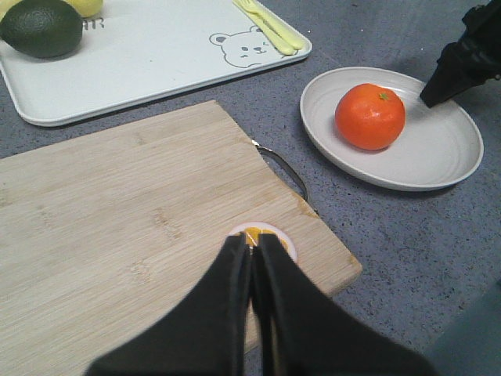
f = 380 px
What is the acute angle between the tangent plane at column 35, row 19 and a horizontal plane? 46°
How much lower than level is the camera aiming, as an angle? 49°
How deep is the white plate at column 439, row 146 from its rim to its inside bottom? 2.6 centimetres
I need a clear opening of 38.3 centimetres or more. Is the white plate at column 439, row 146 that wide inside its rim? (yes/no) no
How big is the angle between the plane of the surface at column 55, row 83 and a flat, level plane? 0°
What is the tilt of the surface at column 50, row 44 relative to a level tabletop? 81°
